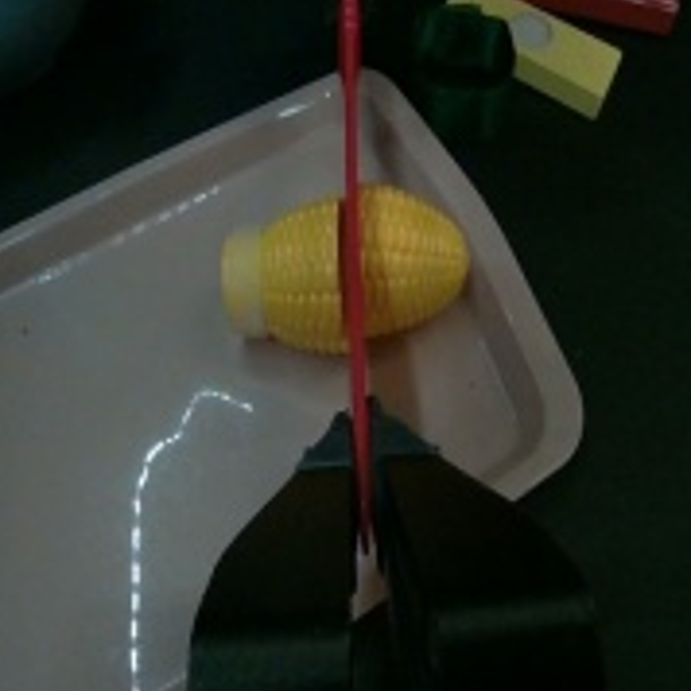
Measured from the camera, the pale pink tray located at x=83, y=630 is 0.15 m away.
Measured from the camera, the surface at x=564, y=60 is 0.22 m away.
Measured from the camera, the yellow block located at x=529, y=48 is 0.22 m away.
